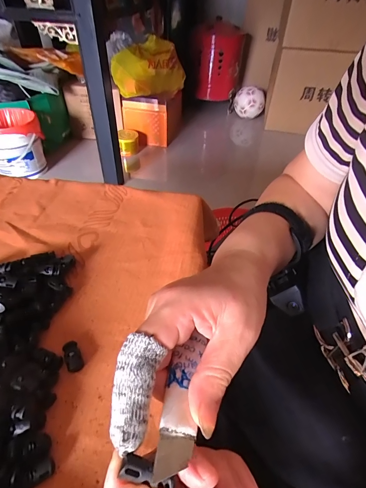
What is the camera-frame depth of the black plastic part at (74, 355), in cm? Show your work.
Opposite edges: (67, 342), (77, 372)
True span across the view ≈ 2.9 cm
Span in the image = √((77 - 67)² + (372 - 342)²) = 32 px
Focal length ≈ 290 px
Depth = focal length · true span / span in the image = 290 · 2.9 / 32 = 26.3 cm
